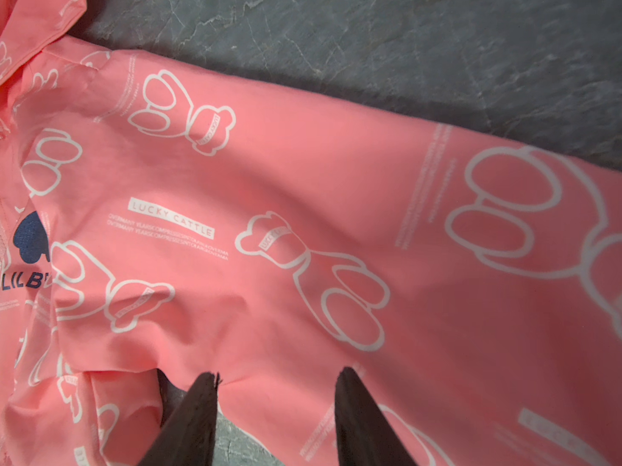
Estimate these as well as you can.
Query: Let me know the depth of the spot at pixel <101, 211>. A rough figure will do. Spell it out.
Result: One hundred thirty-four millimetres
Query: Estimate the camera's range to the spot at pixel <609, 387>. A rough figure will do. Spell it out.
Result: Ninety-seven millimetres
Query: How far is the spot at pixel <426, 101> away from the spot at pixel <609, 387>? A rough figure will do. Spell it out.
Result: One hundred six millimetres
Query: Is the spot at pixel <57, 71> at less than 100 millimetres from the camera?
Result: Nope
